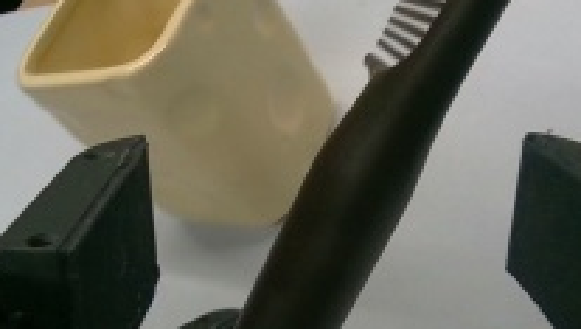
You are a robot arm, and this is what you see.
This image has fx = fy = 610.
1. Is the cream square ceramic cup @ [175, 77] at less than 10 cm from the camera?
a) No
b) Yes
a) No
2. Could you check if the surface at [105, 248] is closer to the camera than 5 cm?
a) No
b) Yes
a) No
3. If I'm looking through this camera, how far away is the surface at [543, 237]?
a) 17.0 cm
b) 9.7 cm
b) 9.7 cm
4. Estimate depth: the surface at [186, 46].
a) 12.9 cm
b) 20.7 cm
b) 20.7 cm
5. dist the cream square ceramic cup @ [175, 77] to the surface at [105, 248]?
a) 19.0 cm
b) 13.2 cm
b) 13.2 cm
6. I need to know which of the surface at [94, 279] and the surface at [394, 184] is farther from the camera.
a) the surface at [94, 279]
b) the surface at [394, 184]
b) the surface at [394, 184]
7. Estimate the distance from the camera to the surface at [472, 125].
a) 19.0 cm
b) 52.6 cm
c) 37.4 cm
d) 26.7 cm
d) 26.7 cm
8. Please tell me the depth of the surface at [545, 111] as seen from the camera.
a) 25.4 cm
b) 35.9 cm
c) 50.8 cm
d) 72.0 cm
a) 25.4 cm
